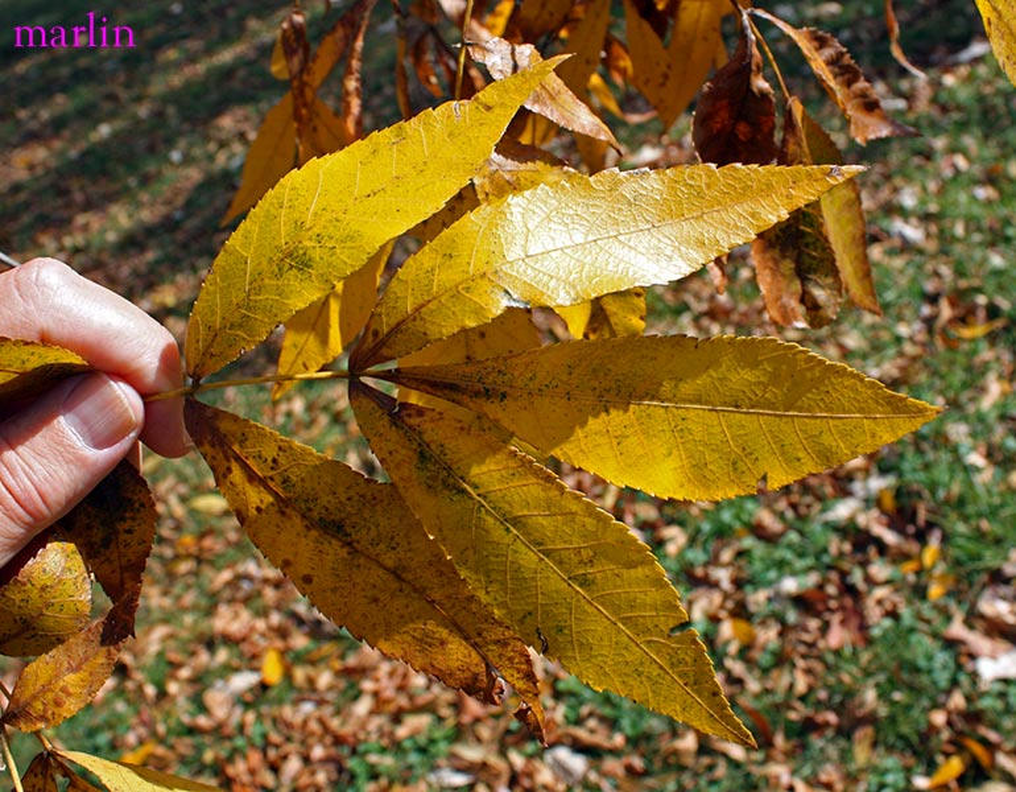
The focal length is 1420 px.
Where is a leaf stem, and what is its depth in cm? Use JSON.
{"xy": [248, 382], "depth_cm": 32.3}
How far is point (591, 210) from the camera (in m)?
0.29
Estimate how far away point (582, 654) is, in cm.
28.8
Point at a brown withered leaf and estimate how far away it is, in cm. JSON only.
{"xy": [359, 556], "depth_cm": 31.2}
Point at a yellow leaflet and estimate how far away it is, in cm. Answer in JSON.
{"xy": [680, 408], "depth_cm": 29.4}
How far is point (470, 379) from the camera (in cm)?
30.3
